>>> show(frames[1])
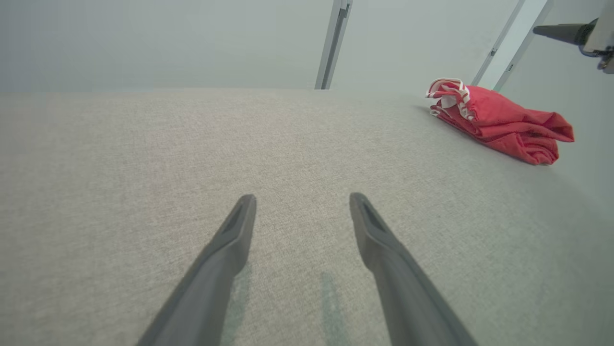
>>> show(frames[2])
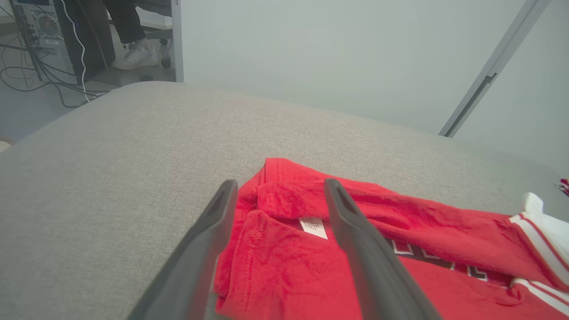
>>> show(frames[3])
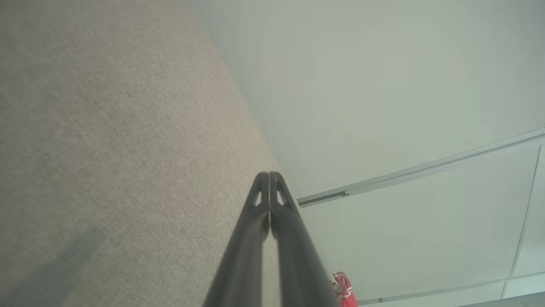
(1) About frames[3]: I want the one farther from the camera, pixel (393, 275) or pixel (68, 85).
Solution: pixel (393, 275)
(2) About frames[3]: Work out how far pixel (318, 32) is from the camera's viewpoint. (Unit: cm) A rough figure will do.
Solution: 60 cm
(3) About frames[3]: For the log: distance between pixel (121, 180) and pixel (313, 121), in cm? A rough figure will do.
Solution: 67 cm
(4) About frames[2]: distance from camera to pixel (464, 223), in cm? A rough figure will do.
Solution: 21 cm
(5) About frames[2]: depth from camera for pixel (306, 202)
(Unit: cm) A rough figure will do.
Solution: 20 cm
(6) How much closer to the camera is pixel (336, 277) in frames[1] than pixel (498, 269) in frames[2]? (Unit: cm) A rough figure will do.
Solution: 5 cm
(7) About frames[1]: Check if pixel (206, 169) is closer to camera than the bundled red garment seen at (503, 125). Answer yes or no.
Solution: yes
